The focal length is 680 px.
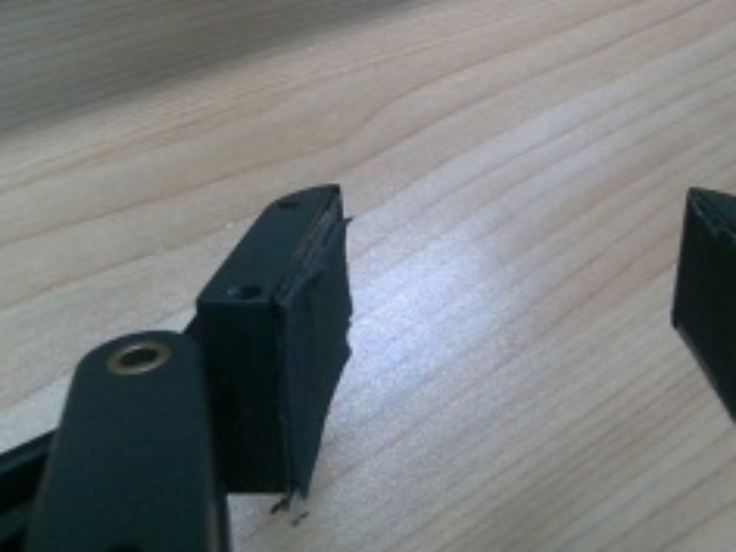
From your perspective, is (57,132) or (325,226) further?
(57,132)

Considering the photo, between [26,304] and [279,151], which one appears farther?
[279,151]

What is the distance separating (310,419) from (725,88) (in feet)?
0.572

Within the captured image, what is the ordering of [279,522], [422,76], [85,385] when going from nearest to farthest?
[85,385], [279,522], [422,76]

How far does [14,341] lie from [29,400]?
1.2cm

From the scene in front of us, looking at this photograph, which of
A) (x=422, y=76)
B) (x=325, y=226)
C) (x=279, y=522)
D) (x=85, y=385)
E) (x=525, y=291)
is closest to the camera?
(x=85, y=385)

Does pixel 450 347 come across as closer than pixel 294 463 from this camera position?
No

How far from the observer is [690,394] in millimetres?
146

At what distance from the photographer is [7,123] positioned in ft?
0.518

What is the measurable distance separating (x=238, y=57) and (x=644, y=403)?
0.422ft

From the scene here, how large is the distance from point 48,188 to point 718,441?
0.154 meters

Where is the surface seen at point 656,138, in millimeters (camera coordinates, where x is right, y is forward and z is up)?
(81, 180, 39)

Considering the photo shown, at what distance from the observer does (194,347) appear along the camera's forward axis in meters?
0.079

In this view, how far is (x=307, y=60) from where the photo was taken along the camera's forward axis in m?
0.177

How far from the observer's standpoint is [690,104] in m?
0.188

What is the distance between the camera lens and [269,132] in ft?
0.542

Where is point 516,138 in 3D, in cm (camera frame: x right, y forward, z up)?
(3.9, 17.4, 3.6)

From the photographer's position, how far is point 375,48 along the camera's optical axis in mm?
182

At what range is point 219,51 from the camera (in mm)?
175

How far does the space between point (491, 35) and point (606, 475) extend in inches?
4.90

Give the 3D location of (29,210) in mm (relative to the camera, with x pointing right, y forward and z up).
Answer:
(-68, 149, 14)

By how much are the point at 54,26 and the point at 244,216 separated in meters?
0.069

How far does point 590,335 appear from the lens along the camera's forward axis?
0.150 meters
